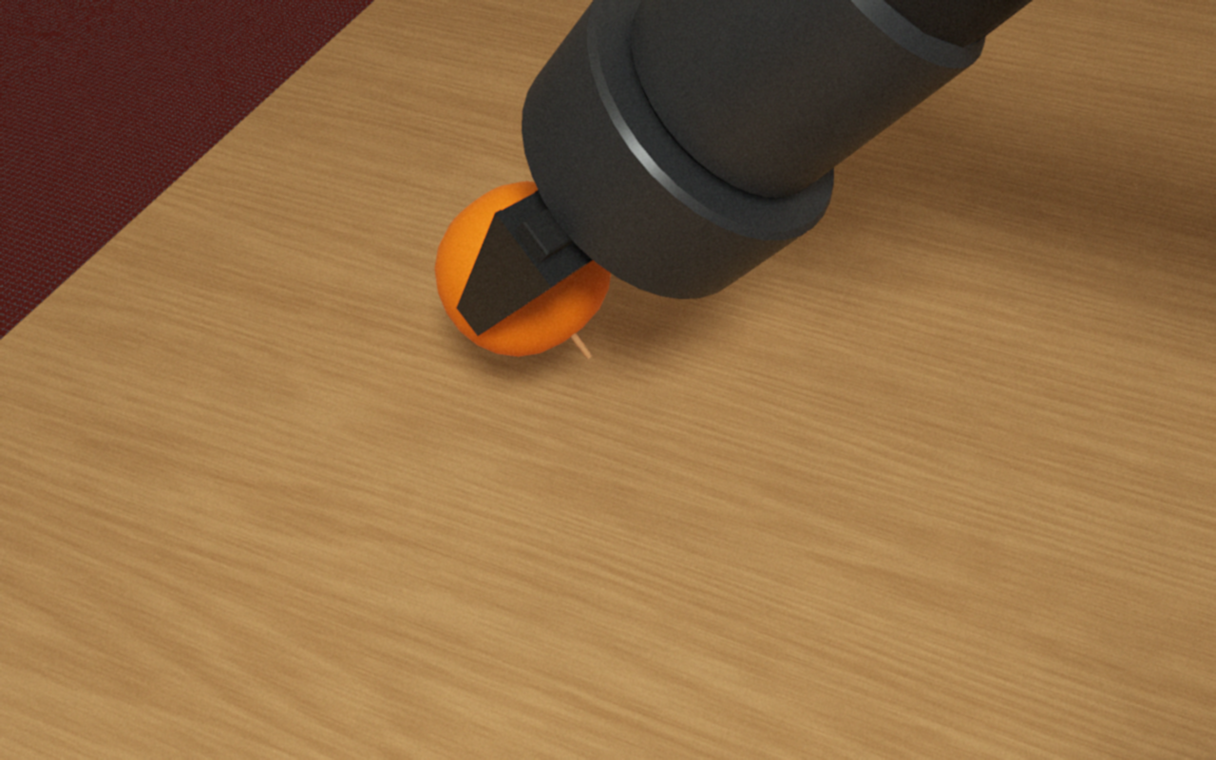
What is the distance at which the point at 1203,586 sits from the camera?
32.8 cm

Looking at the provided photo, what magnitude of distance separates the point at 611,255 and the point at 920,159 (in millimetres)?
342

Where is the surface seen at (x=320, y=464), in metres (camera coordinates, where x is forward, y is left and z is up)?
(0.352, 0.119, -0.035)

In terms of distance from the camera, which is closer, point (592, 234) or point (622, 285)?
point (592, 234)

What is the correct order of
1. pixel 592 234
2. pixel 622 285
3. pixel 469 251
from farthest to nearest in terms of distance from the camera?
pixel 622 285 > pixel 469 251 > pixel 592 234

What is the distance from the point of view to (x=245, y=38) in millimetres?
1917

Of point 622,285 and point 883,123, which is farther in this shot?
point 622,285

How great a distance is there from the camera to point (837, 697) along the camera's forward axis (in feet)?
0.974

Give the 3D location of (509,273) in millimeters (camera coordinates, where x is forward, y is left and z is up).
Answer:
(236, 27, 30)

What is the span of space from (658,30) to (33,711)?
0.972ft

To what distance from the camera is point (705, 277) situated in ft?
0.741

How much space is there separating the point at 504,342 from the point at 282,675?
141 mm

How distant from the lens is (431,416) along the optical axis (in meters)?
0.368

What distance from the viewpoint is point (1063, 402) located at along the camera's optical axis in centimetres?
38.3

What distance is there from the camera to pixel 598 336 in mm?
400

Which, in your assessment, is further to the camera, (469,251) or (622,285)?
(622,285)

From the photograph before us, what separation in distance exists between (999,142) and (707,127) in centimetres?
38.8

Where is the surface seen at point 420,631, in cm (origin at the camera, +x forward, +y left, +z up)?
(30.8, 6.8, -9.1)

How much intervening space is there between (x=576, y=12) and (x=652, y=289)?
429mm

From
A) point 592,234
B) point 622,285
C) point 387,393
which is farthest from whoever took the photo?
point 622,285

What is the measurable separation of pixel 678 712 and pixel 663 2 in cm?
22.4

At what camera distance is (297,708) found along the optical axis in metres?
0.290

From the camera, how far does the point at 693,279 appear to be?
0.740ft
